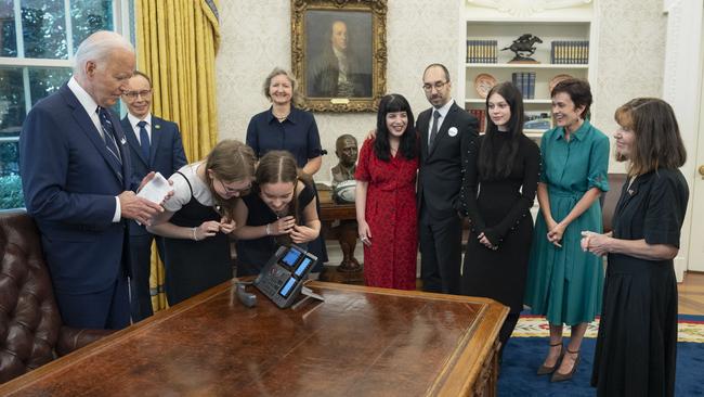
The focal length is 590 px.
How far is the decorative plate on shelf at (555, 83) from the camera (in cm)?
519.9
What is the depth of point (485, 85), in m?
5.238
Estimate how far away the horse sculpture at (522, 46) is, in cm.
511.3
